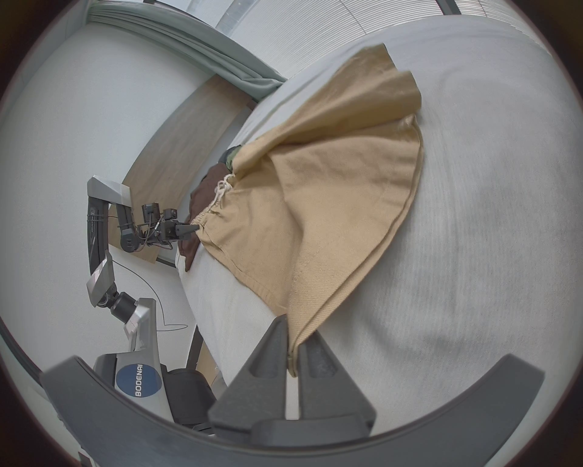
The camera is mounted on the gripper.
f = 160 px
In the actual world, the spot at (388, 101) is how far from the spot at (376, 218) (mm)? Measured point to point, the spot at (388, 101) and the spot at (376, 218) are 131 millimeters apart.
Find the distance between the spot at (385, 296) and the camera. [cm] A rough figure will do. Seen from the camera, the spot at (385, 296) lies at a depth of 9 centimeters.
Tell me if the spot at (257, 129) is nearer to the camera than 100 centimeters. Yes
